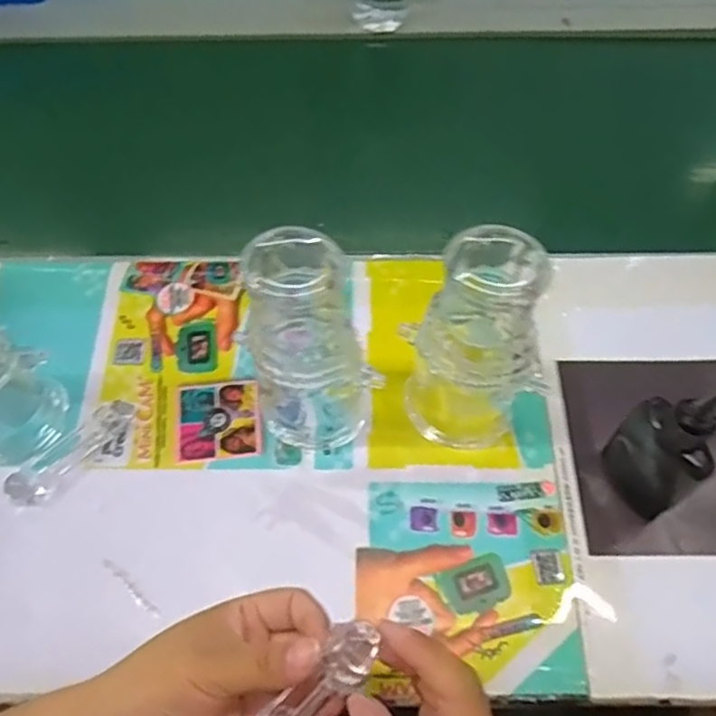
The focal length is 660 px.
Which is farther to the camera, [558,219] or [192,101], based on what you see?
[558,219]

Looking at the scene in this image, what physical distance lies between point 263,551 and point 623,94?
778 millimetres

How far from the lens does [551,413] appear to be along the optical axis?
483 millimetres

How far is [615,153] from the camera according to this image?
3.087ft

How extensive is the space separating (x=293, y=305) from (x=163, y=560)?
0.21 m

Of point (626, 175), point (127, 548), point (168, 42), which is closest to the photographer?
point (127, 548)

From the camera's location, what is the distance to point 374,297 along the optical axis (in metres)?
0.54

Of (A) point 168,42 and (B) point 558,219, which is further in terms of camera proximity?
(B) point 558,219

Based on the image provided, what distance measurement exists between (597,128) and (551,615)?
731mm

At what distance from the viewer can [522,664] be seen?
0.41 metres

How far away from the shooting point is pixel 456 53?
85.0 centimetres

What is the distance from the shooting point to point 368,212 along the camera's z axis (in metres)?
1.02

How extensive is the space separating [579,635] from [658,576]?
66 millimetres

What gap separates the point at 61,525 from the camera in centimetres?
45.4

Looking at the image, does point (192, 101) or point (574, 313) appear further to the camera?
point (192, 101)

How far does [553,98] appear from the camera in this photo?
35.46 inches

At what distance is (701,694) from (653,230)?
2.415 ft

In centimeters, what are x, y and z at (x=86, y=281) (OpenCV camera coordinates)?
(-22.3, -6.3, 54.2)

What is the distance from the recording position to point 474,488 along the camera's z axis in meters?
0.46

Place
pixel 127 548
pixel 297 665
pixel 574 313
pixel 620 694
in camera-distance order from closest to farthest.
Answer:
pixel 297 665 → pixel 620 694 → pixel 127 548 → pixel 574 313

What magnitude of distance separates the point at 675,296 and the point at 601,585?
24.6 centimetres

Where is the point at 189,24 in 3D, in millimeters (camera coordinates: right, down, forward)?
(-197, -390, 773)

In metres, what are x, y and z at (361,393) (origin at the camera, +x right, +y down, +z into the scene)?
(0.002, 0.027, 0.495)
